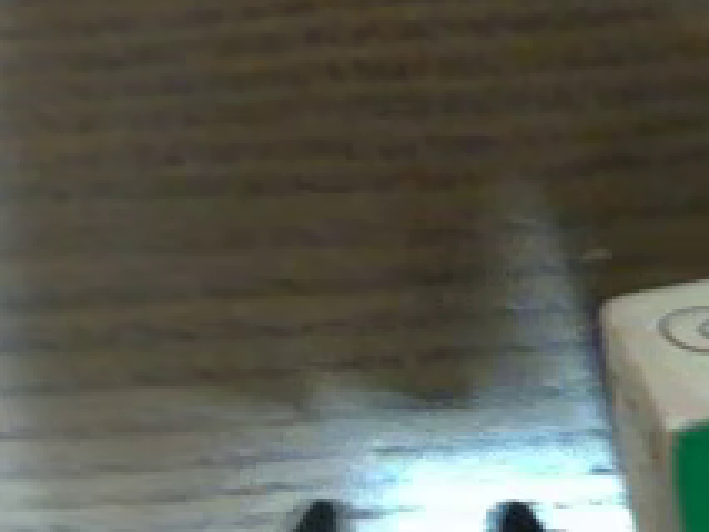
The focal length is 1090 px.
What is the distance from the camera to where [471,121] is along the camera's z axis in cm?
10.5

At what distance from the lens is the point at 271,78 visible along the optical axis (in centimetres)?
10.5

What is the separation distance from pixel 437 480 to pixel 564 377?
0.057ft

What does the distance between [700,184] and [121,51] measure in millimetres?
58

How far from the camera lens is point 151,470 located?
117 millimetres

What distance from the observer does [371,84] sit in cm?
10.5

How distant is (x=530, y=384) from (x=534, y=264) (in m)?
0.01

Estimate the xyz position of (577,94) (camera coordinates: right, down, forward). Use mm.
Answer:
(22, -17, 104)

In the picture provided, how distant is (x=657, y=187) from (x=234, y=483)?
0.05 m

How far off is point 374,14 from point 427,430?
43 mm

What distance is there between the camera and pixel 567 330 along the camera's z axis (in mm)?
110

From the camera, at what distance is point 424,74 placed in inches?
4.10

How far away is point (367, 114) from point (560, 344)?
31mm

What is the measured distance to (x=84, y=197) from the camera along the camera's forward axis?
109 millimetres

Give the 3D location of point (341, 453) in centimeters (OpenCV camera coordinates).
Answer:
(-0.1, 1.9, 11.5)

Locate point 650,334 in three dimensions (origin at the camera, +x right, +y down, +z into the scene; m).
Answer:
(0.026, 0.006, 0.094)

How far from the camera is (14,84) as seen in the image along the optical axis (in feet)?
0.35

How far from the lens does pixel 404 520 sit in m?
0.12
